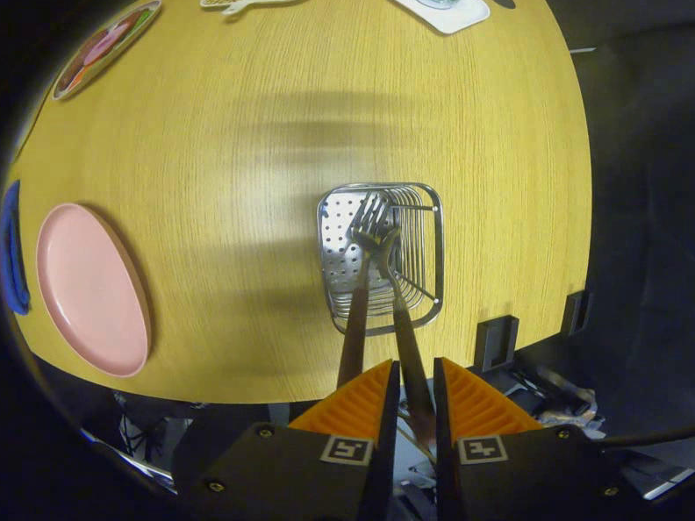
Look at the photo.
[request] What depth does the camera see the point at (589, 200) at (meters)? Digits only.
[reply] 0.320
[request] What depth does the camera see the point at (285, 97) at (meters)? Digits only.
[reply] 0.230
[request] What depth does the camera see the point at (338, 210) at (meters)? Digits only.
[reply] 0.263
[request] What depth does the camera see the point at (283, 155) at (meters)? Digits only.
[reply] 0.245
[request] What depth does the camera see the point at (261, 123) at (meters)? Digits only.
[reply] 0.234
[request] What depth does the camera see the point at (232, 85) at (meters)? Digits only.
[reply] 0.217
